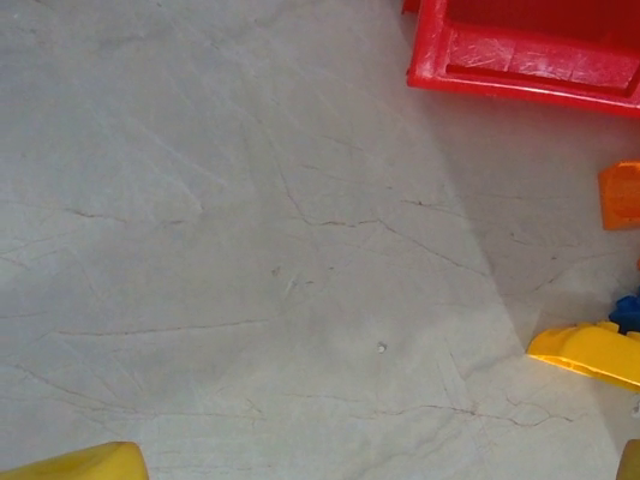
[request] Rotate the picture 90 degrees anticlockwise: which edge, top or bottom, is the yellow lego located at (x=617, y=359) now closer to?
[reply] Top.
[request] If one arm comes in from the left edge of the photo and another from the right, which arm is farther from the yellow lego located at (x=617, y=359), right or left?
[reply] Left.
